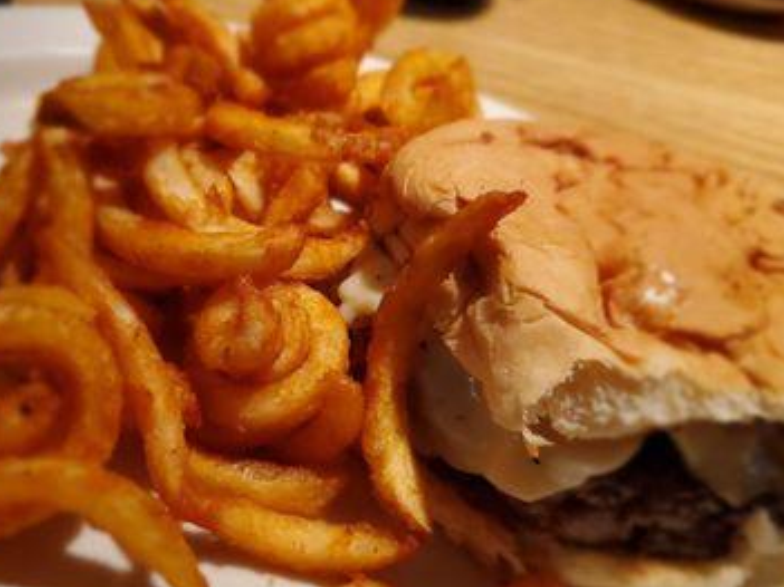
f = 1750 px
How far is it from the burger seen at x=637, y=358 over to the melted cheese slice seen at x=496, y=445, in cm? about 3.9 centimetres
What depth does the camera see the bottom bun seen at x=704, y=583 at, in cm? about 37.4 centimetres
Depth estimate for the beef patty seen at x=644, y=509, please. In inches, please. about 14.7 inches
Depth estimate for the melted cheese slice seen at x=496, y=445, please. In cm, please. about 37.0 centimetres
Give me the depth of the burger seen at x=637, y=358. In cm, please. about 34.9 centimetres
